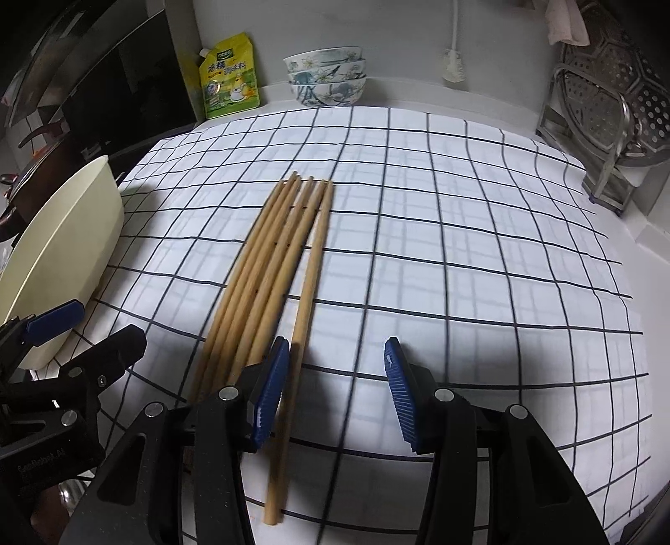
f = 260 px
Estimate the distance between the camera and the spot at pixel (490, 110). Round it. It's roughly 0.32 metres from the lens.
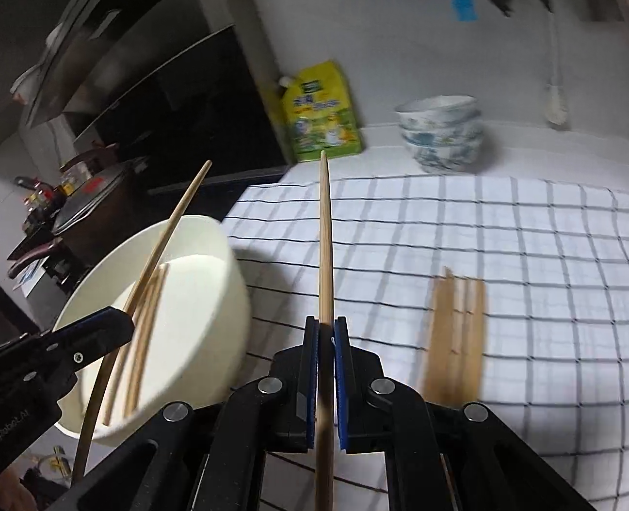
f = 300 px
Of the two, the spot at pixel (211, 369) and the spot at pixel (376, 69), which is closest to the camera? That's the spot at pixel (211, 369).
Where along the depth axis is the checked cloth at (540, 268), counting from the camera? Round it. The checked cloth at (540, 268) sits about 0.23 metres away.
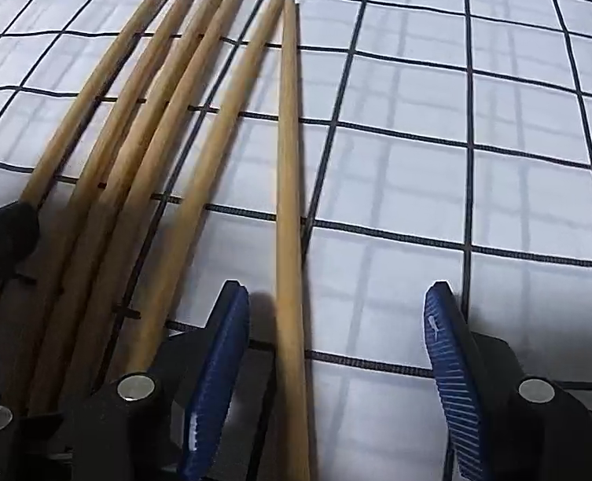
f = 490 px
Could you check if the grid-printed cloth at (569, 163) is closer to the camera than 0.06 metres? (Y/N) N.
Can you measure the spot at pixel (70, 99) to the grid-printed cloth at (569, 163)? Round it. Around 0.19 metres, point to point.
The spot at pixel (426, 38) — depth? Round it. The spot at pixel (426, 38) sits about 0.18 metres away.
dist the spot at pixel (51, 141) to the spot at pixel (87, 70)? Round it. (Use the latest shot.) approx 0.04 metres
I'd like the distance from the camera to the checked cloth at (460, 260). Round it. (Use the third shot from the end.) It's 0.16 metres away.
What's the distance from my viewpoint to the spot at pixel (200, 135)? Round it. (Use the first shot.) I'd say 0.31 metres.
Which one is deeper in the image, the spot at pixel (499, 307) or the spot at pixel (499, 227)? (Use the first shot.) The spot at pixel (499, 227), I'd say.
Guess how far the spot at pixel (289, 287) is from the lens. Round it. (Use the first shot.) 0.15 metres or so.
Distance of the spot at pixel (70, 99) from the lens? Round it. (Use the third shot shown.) Close to 0.18 metres.
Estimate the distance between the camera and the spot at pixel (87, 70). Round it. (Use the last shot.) 0.19 metres or so.
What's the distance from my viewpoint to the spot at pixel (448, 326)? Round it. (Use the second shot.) 0.23 metres from the camera.
